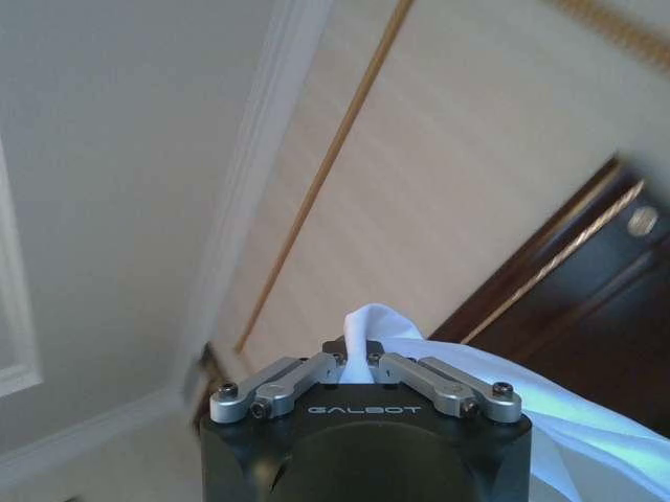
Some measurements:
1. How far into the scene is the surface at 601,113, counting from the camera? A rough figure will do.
About 95 cm
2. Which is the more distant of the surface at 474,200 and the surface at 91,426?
The surface at 91,426
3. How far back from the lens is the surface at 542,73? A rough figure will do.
About 102 cm
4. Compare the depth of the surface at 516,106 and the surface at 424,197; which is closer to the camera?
The surface at 516,106
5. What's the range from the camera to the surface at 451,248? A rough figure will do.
About 127 cm
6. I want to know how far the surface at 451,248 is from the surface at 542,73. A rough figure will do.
About 53 cm
